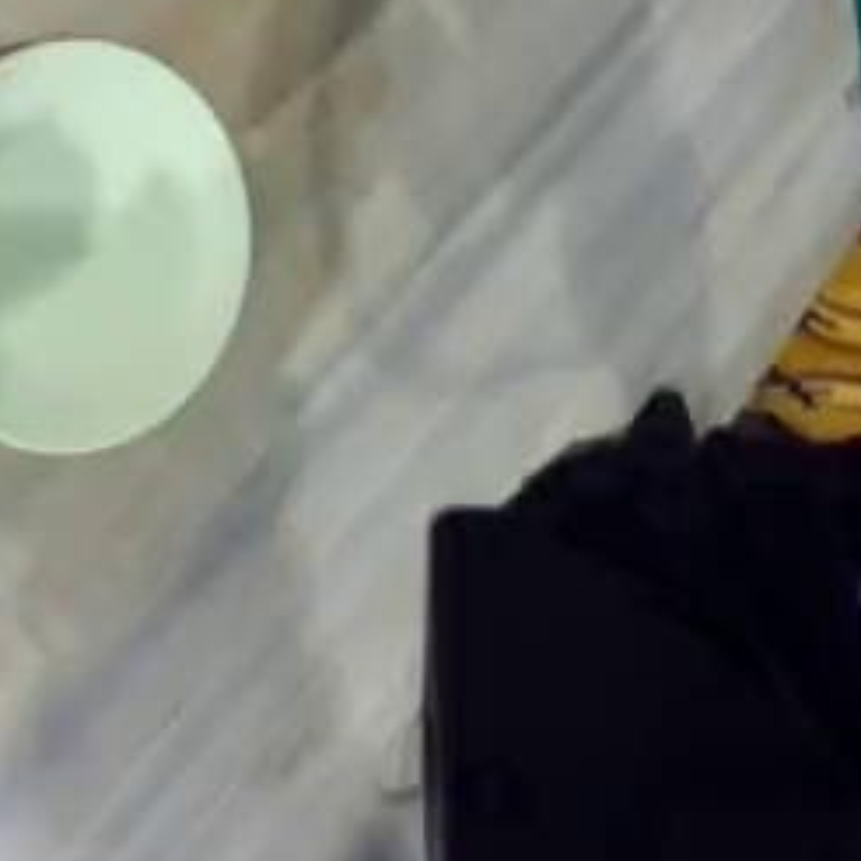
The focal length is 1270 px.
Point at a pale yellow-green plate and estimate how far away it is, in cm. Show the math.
Location: (71, 225)
Edge pixels: (70, 43), (70, 453)
Size in the image = 453 - 43 = 410 px
Physical size: about 11.3 cm
Distance = focal length * physical size / size in the image = 1270 * 11.3 / 410 = 35.0 cm
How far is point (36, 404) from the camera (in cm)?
35.2
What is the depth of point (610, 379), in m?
0.57
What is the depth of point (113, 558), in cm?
39.0
